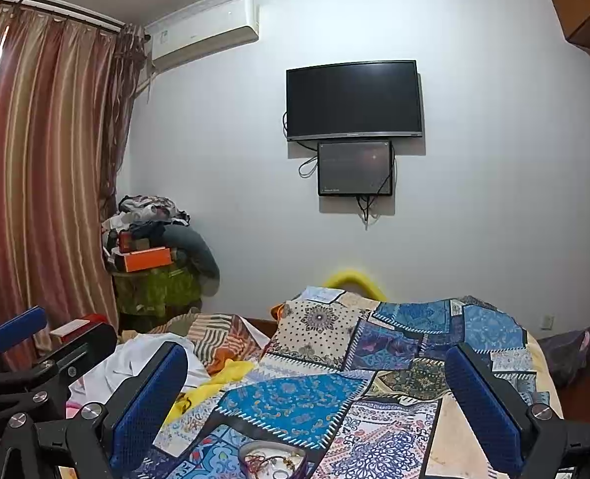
<question>Tell me if point 155,34 is beyond 4 metres from the camera. Write 1 for yes and 0 for no.</question>
<answer>0</answer>
<question>Measure the straight-line distance from point 257,5 to point 300,86.</question>
<answer>0.82 metres</answer>
<question>how far between point 219,285 and point 360,277</question>
<answer>0.95 metres</answer>
